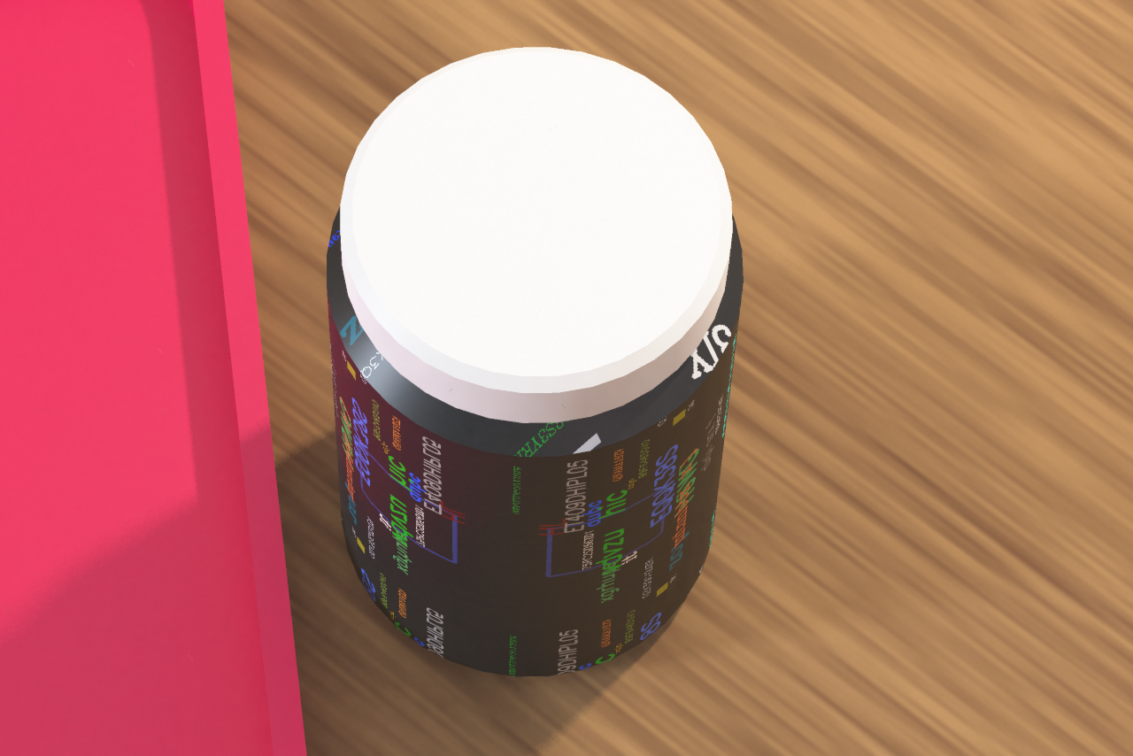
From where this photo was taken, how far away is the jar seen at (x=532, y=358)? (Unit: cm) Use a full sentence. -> Seen from the camera, the jar seen at (x=532, y=358) lies at a depth of 70.3 cm.
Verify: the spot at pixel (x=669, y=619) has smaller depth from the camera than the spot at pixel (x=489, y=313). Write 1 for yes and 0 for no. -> 0
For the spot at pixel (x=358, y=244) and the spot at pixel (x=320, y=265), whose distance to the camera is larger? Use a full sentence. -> Of the spot at pixel (x=358, y=244) and the spot at pixel (x=320, y=265), the more remote from the camera is the spot at pixel (x=320, y=265).
